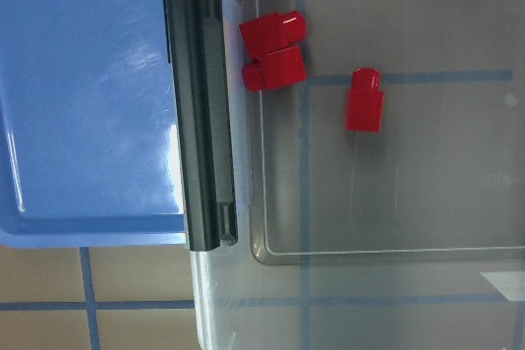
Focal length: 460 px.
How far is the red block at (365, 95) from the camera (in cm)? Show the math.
Real size ≈ 5.9 cm
Endpoints: (362, 131), (369, 68)
Size in pixels = √((369 - 362)² + (131 - 68)²) = 63 px
Depth = focal length · real size / size in pixels = 460 · 5.9 / 63 = 43.1 cm
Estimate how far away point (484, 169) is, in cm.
46.8
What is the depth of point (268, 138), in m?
0.462
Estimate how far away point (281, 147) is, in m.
0.465
